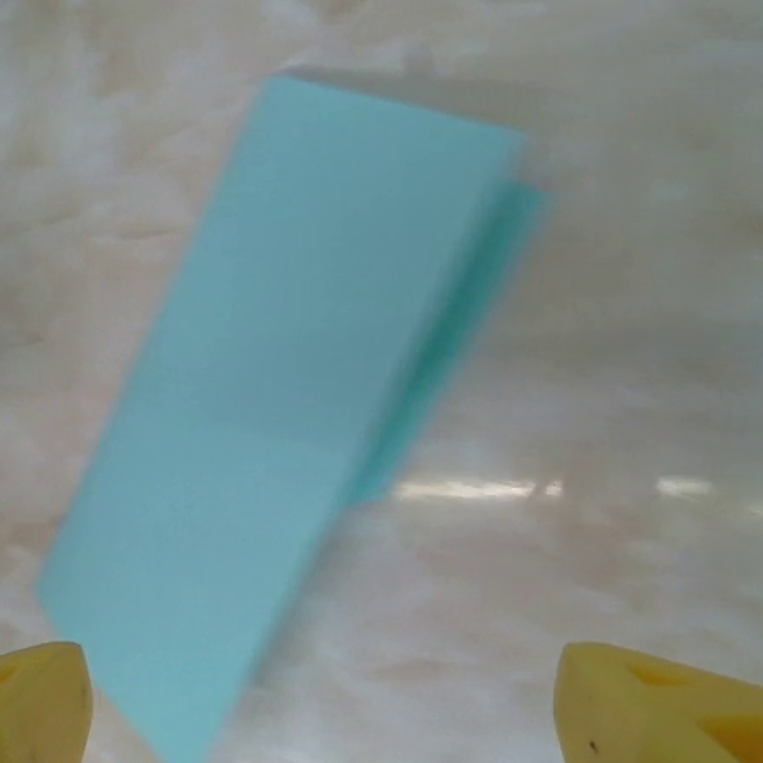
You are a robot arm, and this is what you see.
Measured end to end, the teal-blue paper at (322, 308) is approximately 0.21 m.
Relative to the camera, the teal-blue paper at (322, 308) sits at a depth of 0.21 m.
